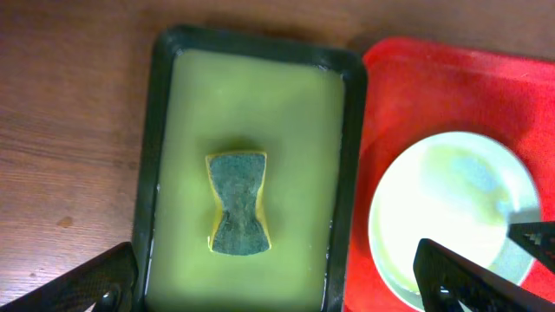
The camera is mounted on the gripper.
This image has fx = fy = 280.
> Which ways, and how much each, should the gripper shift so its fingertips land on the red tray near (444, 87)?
right by 181 mm; up by 5 mm; forward by 236 mm
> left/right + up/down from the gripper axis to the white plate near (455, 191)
right by 192 mm; down by 94 mm
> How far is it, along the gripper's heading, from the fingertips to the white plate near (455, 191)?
184 mm
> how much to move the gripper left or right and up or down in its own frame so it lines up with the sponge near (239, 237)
left by 34 mm; down by 103 mm
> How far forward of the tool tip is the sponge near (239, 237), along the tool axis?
123 mm
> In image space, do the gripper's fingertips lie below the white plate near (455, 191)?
yes
